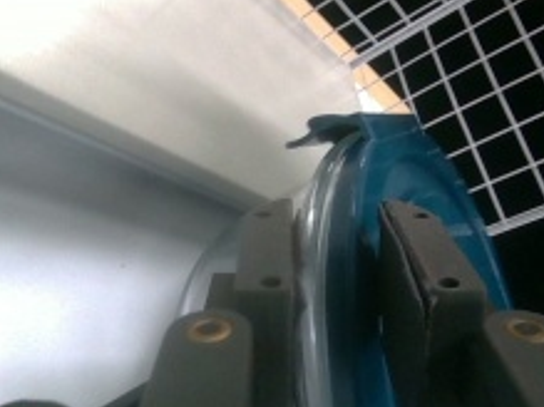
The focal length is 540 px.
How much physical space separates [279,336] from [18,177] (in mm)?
87

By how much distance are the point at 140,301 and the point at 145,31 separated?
0.316 ft

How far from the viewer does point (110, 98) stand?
0.523ft

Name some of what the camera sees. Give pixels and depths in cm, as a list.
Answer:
- lid (406, 165): 17.3 cm

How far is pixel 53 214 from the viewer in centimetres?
13.8

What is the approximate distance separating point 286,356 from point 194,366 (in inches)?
0.76

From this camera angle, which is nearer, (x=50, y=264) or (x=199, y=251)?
(x=50, y=264)

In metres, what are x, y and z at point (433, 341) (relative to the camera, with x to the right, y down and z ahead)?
(0.023, 0.019, 0.075)

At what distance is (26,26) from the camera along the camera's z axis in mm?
144

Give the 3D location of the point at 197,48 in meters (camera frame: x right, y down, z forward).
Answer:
(-0.029, -0.061, 0.214)

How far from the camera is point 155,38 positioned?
193 millimetres

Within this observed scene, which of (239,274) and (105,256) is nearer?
(239,274)

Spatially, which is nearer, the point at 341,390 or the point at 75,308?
the point at 341,390

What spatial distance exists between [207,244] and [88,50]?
0.071 meters

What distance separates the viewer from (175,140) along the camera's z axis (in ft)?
0.581

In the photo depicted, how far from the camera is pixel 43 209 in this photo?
0.446ft

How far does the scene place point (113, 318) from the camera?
0.141 meters

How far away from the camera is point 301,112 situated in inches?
10.97
